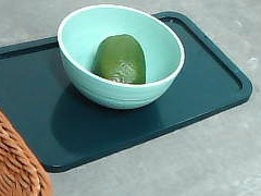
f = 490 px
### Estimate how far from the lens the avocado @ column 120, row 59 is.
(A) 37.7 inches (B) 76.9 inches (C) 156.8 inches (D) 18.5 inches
D

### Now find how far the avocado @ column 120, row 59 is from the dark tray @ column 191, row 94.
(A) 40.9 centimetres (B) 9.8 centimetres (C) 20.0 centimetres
B

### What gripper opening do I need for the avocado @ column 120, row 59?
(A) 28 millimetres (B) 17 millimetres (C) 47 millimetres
C

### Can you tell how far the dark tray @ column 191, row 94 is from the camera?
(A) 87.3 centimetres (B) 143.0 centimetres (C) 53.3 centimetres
C

